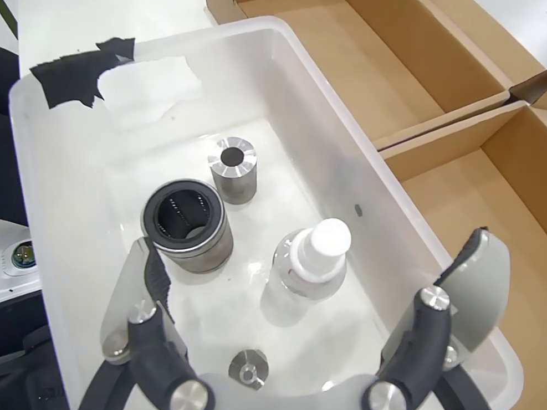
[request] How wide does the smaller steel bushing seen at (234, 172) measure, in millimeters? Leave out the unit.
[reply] 34
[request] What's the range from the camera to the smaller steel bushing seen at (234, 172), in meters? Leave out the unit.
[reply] 0.205
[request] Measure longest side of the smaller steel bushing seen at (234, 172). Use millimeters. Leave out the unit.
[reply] 58
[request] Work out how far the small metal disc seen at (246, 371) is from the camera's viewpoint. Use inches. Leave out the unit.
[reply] 6.2
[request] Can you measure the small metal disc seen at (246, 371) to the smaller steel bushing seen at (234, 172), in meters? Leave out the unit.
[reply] 0.138
